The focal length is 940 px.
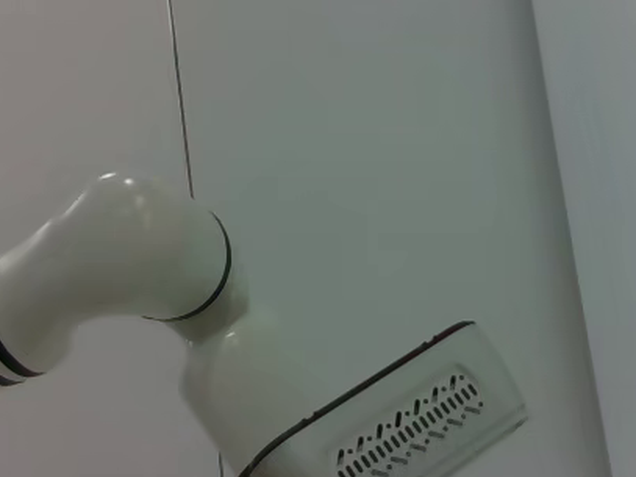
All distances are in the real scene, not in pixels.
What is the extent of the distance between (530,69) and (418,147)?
14.6 cm

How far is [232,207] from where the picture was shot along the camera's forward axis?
2.801ft

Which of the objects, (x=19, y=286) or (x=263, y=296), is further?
(x=263, y=296)

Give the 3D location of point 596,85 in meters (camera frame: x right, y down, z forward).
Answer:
(0.247, -0.137, 0.835)

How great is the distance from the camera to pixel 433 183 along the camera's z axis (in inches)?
35.25

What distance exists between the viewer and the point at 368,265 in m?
0.868

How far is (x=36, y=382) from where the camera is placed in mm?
793

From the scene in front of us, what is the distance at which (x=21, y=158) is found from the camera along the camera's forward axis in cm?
82.4

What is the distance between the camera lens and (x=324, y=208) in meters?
0.870

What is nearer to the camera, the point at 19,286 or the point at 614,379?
the point at 19,286

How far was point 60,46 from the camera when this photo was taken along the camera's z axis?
33.35 inches

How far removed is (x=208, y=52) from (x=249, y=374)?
51.2 centimetres

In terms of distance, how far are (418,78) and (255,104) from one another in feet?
0.522

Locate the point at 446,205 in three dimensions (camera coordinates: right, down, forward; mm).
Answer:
(122, -31, 894)

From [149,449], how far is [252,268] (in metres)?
0.178

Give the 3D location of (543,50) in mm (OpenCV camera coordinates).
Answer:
(219, -182, 917)

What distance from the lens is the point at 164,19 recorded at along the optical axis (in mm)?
869

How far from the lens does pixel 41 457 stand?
2.577 feet

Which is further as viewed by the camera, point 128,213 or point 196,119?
point 196,119

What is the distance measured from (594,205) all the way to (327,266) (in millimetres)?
252

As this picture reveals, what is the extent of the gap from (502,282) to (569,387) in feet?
0.396
